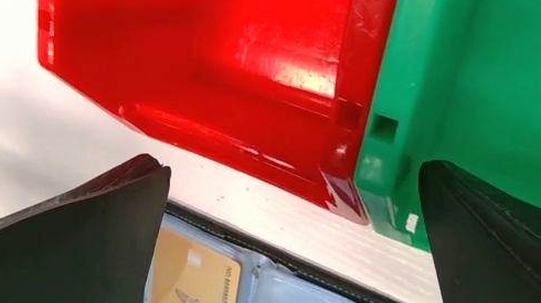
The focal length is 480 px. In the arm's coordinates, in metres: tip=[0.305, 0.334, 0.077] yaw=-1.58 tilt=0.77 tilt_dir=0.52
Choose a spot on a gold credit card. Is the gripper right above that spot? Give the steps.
Gold credit card: pixel (197, 276)
Spot straight below the gripper: (354, 120)
Offset right in the picture ~ -0.083 m
Offset up in the picture ~ -0.096 m
Picture right, in the arm's axes = (cos(yaw), sin(yaw)) = (cos(-1.58), sin(-1.58)) = (-0.009, -1.000)
Picture up, in the arm's axes = (-sin(yaw), cos(yaw)) = (1.000, -0.009)
Move = offset right * picture right + offset up * picture up = -0.083 * (-0.009, -1.000) + (-0.096) * (1.000, -0.009) = (-0.095, 0.084) m
Goal = tip + move = (0.305, 0.334) + (-0.095, 0.084) = (0.210, 0.418) m
Length of the move = sqrt((-0.095)**2 + 0.084**2) = 0.127 m
Lined up (within 0.02 m)? 0.127 >= 0.02, so no
